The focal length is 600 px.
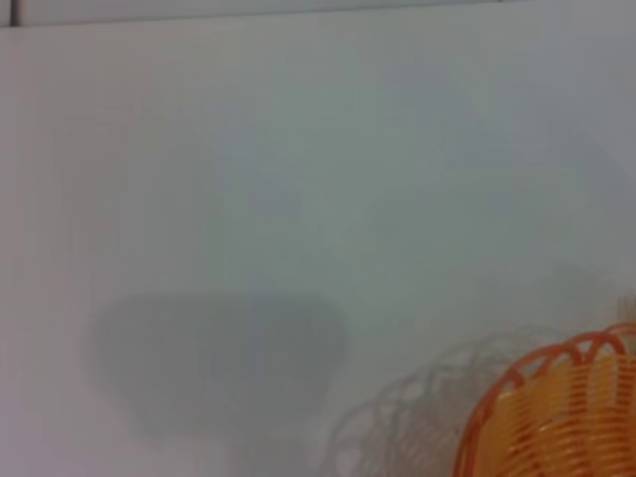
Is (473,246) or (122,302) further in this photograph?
(473,246)

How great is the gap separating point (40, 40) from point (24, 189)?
96mm

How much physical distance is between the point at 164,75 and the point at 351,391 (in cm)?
19.7

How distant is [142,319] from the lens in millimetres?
248

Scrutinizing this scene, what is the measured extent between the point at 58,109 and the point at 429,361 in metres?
0.215

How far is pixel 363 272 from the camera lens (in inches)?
12.03

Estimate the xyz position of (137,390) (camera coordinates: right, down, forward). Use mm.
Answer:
(-66, 56, 230)

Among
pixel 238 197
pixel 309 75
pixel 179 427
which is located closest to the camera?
pixel 179 427

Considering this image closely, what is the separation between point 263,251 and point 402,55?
8.58 inches

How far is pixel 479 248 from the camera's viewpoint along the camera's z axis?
348 millimetres

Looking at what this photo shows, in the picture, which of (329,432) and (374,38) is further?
(374,38)

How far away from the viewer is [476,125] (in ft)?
1.372

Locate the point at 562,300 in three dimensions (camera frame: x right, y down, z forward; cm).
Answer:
(14.3, 3.4, 34.8)

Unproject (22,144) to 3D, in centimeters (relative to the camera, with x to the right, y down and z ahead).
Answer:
(-13.0, -4.3, 27.5)

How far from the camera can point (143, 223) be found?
0.274 metres

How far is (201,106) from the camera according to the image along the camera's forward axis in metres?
0.331

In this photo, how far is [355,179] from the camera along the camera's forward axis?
1.126ft

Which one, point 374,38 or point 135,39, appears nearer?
point 135,39

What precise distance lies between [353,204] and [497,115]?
0.545 feet

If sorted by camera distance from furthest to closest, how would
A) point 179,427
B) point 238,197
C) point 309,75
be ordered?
1. point 309,75
2. point 238,197
3. point 179,427

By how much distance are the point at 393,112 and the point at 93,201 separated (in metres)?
0.203

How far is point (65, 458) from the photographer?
8.16 inches

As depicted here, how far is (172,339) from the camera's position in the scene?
0.812ft
